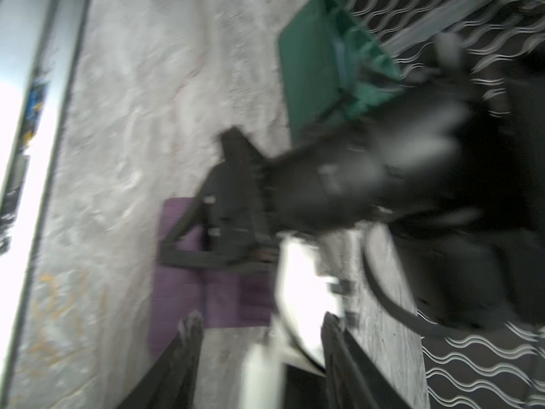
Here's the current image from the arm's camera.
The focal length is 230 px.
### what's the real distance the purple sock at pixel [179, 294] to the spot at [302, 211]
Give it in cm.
12.1 centimeters

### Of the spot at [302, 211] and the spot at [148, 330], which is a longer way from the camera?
the spot at [148, 330]

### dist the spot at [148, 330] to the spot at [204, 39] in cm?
27.5 centimeters

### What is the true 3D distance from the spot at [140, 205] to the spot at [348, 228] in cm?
15.7 centimeters

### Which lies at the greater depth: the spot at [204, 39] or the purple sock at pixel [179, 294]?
the spot at [204, 39]

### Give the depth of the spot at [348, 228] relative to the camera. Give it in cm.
13.2 centimeters

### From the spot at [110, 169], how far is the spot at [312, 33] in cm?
28.6 centimeters

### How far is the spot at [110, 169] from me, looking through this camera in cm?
16.8 centimeters

